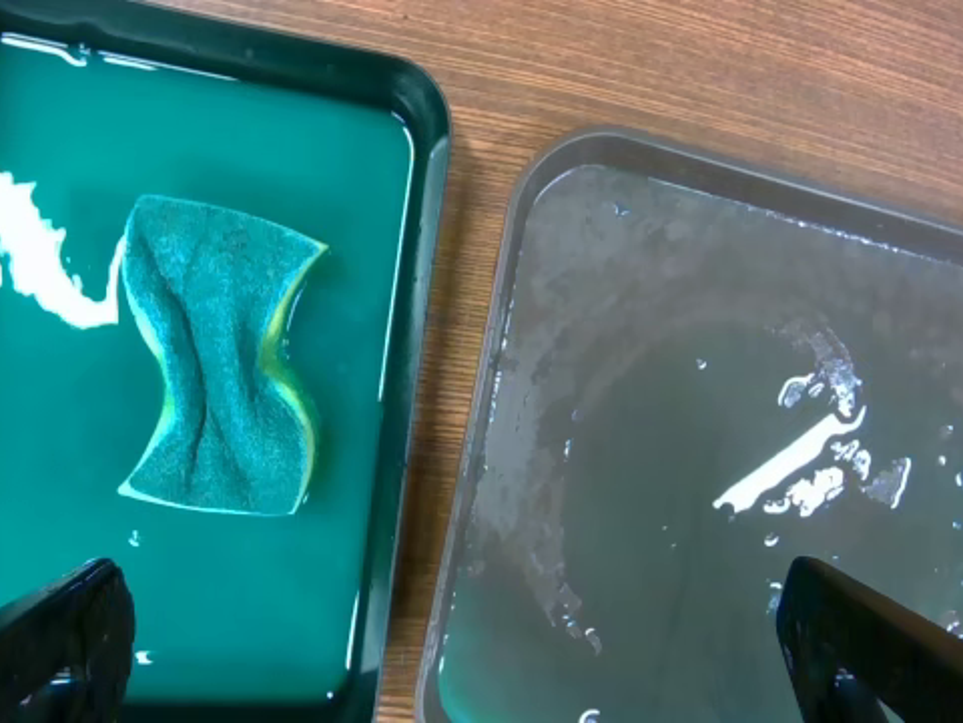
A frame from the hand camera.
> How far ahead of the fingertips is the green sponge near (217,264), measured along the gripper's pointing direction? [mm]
Along the gripper's pointing direction, the green sponge near (217,264) lies ahead of the fingertips by 154 millimeters.
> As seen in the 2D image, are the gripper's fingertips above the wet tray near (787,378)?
No.
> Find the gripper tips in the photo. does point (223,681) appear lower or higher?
In the photo, point (223,681) appears lower than the gripper tips.
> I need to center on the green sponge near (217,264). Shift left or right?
In this image, the green sponge near (217,264) sits on the gripper's left.
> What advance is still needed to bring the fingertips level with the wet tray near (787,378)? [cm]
The forward offset of the wet tray near (787,378) from the gripper's fingertips along the gripper's axis is 21.5 centimeters.
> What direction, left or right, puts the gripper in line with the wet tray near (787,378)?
For alignment with the wet tray near (787,378), the direction of travel is right.
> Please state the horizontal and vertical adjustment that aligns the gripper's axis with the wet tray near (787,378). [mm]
The sideways and vertical offset from the gripper's axis to the wet tray near (787,378) is 164 millimeters right and 76 millimeters down.
